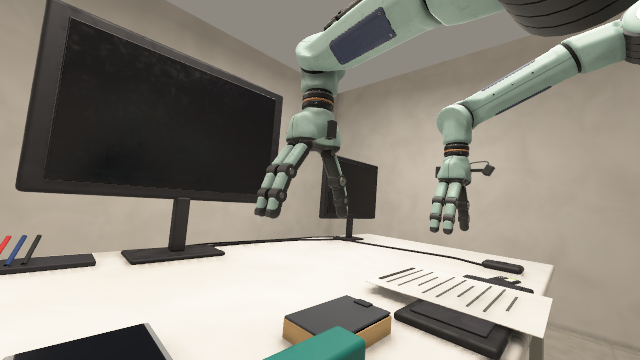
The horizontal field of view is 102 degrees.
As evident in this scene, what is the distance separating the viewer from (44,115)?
739mm

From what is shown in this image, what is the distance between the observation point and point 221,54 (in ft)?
10.053

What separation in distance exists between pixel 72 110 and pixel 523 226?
341.3 cm

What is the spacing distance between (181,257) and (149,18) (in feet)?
8.933

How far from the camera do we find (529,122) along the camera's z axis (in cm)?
267.7

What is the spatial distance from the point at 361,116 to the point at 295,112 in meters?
1.081

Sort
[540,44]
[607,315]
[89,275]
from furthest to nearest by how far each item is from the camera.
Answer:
[540,44] → [607,315] → [89,275]

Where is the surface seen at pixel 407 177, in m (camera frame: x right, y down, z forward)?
(1.191, -0.034, 3.534)

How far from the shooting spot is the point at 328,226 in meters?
4.407

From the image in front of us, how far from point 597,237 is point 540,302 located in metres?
2.421

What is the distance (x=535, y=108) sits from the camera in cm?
265.5

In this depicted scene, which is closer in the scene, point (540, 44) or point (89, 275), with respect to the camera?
point (89, 275)

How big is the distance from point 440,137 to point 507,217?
3.853 feet

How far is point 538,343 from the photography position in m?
1.318

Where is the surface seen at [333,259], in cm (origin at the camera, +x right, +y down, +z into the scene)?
(5.9, 34.9, 114.0)

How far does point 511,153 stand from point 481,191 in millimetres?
491

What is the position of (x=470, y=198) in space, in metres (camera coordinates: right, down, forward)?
(1.725, 0.212, 2.977)

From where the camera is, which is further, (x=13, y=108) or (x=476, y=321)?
(x=13, y=108)

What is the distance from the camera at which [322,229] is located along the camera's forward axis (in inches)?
169.33

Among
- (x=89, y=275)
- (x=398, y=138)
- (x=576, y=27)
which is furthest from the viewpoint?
(x=398, y=138)

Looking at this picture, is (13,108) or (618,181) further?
(618,181)

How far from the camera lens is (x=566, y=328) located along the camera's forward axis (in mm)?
2332

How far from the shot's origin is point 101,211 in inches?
89.91
